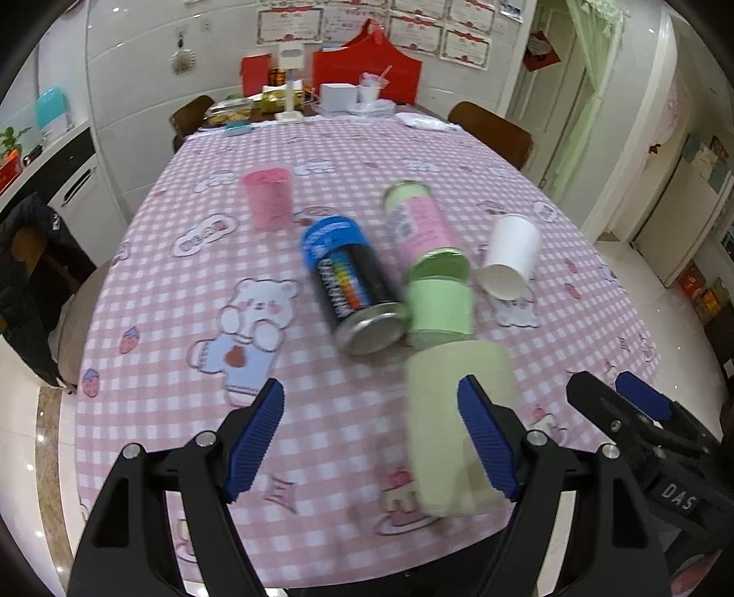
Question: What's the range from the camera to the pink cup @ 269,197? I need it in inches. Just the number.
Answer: 11.2

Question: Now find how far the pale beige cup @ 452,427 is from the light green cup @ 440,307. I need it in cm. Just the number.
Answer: 9.8

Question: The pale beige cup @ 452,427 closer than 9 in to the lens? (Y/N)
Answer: Y.

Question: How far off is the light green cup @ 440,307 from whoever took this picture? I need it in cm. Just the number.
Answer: 21.6

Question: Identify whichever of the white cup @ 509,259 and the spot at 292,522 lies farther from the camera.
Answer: white cup @ 509,259

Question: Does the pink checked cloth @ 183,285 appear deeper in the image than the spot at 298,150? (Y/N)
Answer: N.

